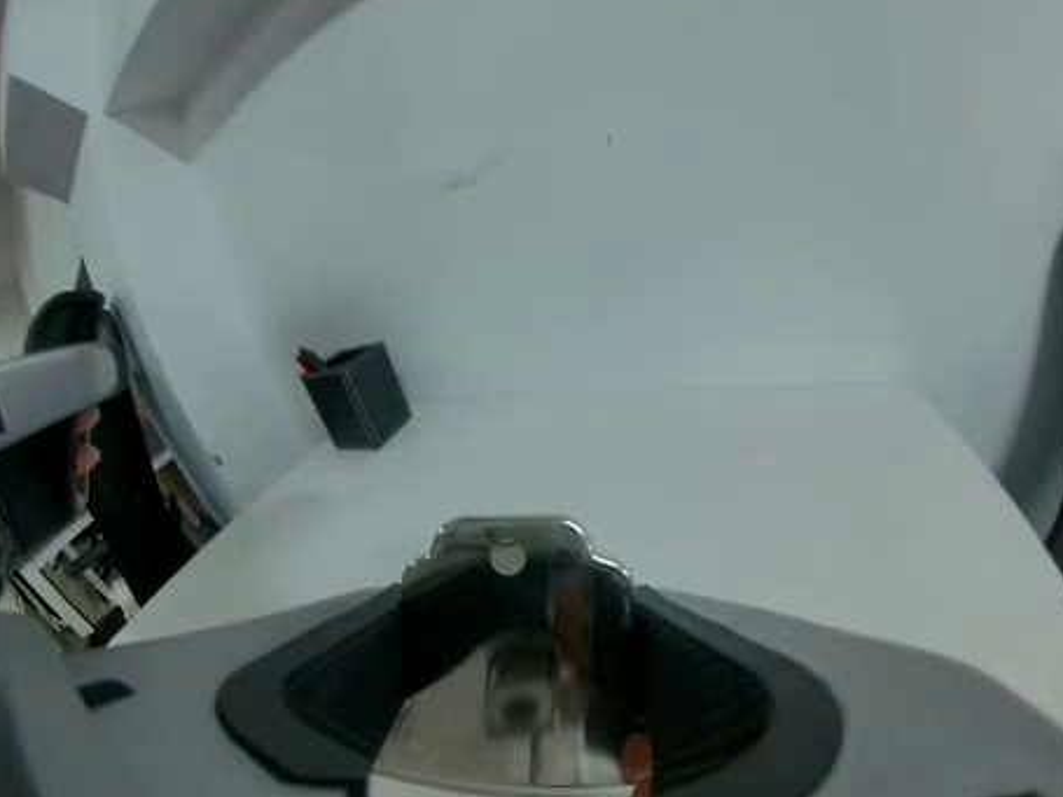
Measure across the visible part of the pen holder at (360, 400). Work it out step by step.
True size ≈ 11.5 cm
Edge pixels: (323, 418), (398, 380)
Apparent size = √((398 − 323)² + (418 − 380)²) = 84 px
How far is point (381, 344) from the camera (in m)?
0.463
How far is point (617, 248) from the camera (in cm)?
36.1
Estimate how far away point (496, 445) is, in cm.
41.0
